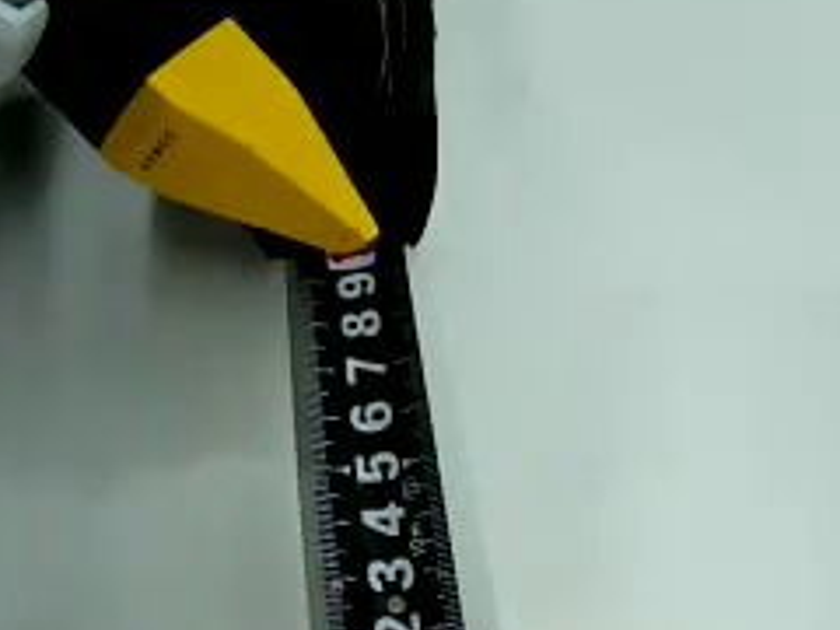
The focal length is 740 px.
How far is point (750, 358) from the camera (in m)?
0.147
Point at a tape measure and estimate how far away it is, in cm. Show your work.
Position in the image: (376, 519)
Opposite edges: (306, 514), (437, 493)
Apparent span = sqrt((437 - 306)^2 + (514 - 493)^2) = 133 px
True span ≈ 2.3 cm
Distance = focal length * true span / apparent span = 740 * 2.3 / 133 = 12.8 cm
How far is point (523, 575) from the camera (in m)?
0.133
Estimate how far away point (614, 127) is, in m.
0.172
